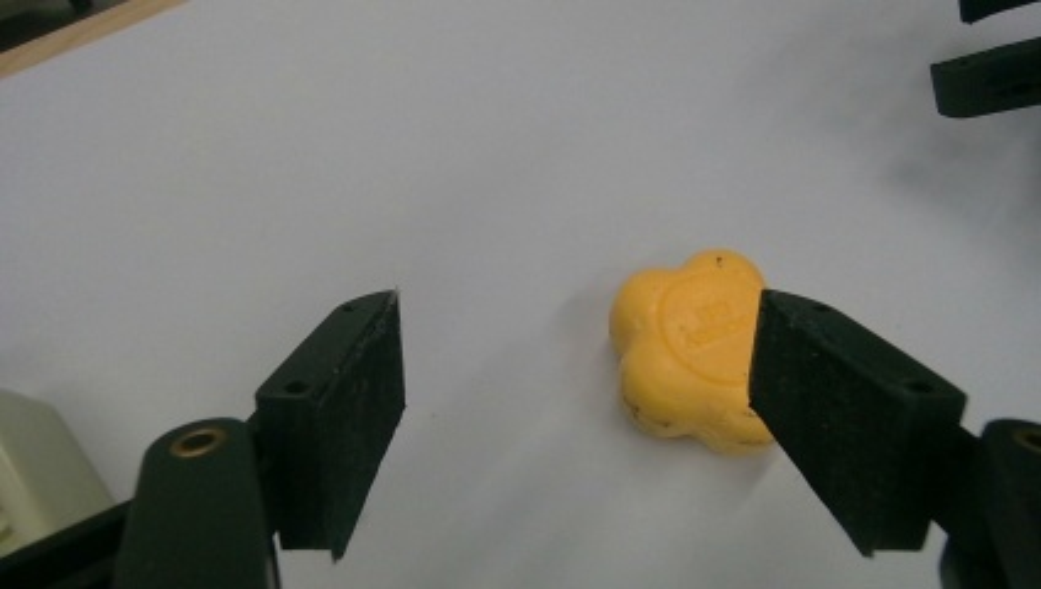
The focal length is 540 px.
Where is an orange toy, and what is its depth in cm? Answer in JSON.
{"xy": [681, 352], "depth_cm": 15.3}
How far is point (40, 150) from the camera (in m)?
0.26
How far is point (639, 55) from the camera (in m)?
0.28
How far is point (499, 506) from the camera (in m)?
0.17
